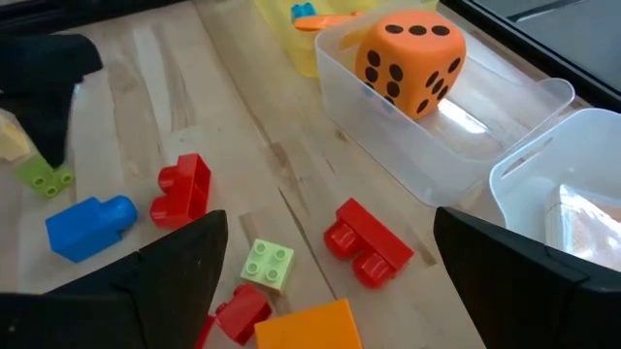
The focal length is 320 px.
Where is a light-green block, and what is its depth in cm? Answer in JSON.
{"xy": [268, 265], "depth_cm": 23.4}
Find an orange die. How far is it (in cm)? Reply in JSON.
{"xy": [410, 58], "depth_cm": 27.5}
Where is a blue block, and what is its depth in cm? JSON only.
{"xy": [84, 228], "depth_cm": 24.2}
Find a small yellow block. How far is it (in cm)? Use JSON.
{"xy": [320, 328], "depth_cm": 19.8}
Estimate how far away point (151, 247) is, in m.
0.076
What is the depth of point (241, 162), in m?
0.315
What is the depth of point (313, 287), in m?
0.244
